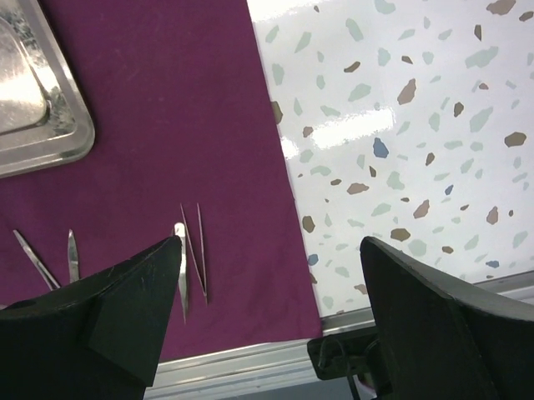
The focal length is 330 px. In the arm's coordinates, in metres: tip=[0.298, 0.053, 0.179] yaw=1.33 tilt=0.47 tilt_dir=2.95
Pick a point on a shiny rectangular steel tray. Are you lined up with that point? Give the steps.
Shiny rectangular steel tray: pixel (47, 131)
Going straight down, the gripper lands at: (277, 151)
Offset right in the image ≈ -0.212 m
Offset up in the image ≈ 0.019 m
Image right, in the arm's axes = (cos(yaw), sin(yaw)) = (cos(1.33), sin(1.33)) = (0.238, 0.971)
Image up, in the arm's axes = (-sin(yaw), cos(yaw)) = (-0.971, 0.238)
Move = offset right × image right + offset up × image up = -0.212 × (0.238, 0.971) + 0.019 × (-0.971, 0.238) = (-0.069, -0.201) m
New position = tip + move = (0.298, 0.053) + (-0.069, -0.201) = (0.229, -0.148) m
Length of the move = √((-0.069)² + (-0.201)²) = 0.213 m
Lined up (within 0.02 m)? 0.213 ≥ 0.02, so no
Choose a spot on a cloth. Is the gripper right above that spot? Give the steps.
Cloth: pixel (168, 71)
Going straight down, the gripper lands at: (277, 151)
Offset right in the image ≈ -0.092 m
Offset up in the image ≈ 0.070 m
Image right, in the arm's axes = (cos(yaw), sin(yaw)) = (cos(1.33), sin(1.33)) = (0.238, 0.971)
Image up, in the arm's axes = (-sin(yaw), cos(yaw)) = (-0.971, 0.238)
Move = offset right × image right + offset up × image up = -0.092 × (0.238, 0.971) + 0.070 × (-0.971, 0.238) = (-0.090, -0.073) m
New position = tip + move = (0.298, 0.053) + (-0.090, -0.073) = (0.208, -0.020) m
Length of the move = √((-0.090)² + (-0.073)²) = 0.116 m
Lined up (within 0.02 m)? 0.116 ≥ 0.02, so no
